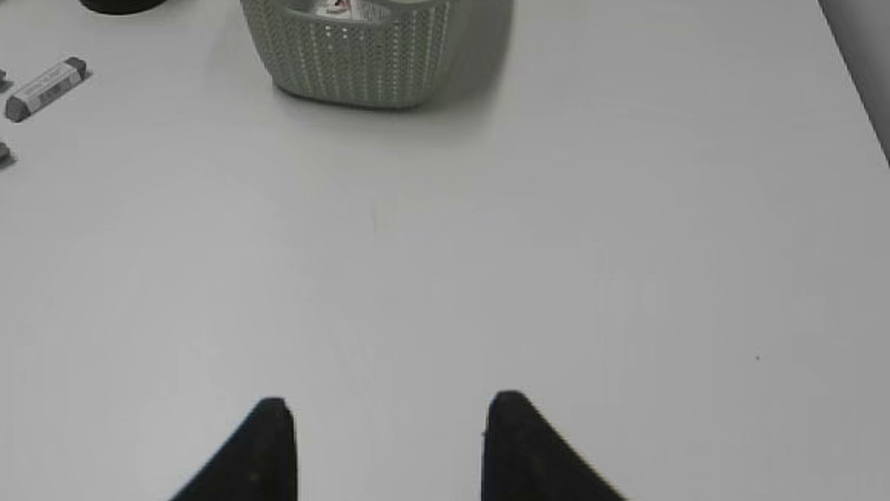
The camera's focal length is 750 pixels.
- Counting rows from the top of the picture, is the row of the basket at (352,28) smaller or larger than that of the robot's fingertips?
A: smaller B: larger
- A
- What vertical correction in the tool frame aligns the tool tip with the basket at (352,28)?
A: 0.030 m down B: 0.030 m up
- B
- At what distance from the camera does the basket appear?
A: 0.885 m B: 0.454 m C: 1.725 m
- B
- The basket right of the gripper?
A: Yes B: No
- B
